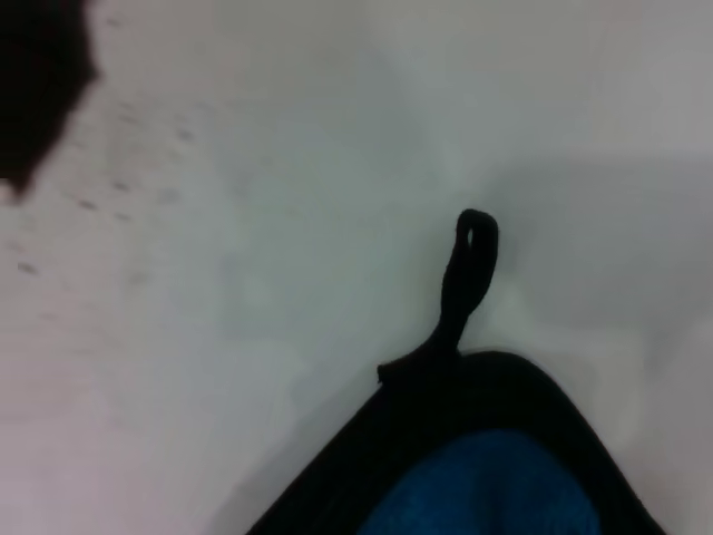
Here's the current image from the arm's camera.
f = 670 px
Along the camera's viewing axis, the spot at (70, 105) is 7.2 inches out.
The camera's distance to the spot at (351, 177) comes out to 7.6 inches.
The camera is separated from the spot at (558, 76) by 8.0 inches.
